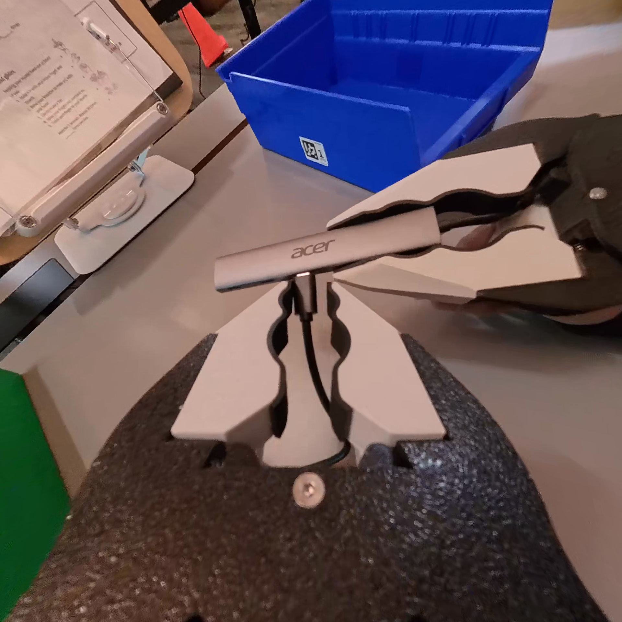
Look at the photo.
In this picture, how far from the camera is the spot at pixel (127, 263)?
Around 36.5 centimetres.

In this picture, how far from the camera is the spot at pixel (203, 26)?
Around 240.7 centimetres.

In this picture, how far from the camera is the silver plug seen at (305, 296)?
Around 13.8 centimetres.

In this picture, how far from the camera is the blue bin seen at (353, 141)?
Around 25.9 centimetres.

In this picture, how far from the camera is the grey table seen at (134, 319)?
Around 31.2 centimetres.

